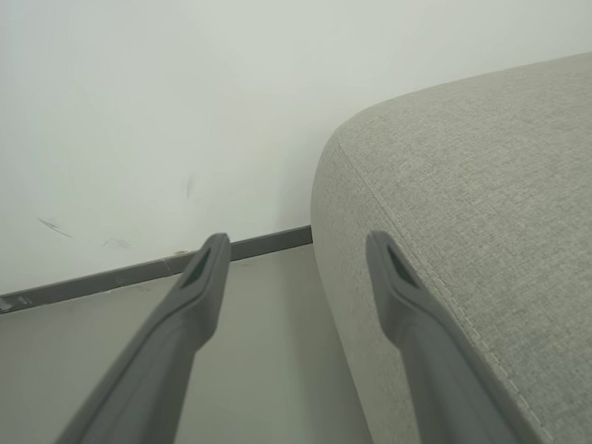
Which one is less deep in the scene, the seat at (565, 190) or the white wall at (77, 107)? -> the seat
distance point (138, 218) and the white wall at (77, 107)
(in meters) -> 0.221 m
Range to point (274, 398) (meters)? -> 0.517 m
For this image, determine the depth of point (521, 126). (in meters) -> 0.274 m
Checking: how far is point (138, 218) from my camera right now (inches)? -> 27.0 in
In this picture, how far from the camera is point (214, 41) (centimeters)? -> 53.9 cm
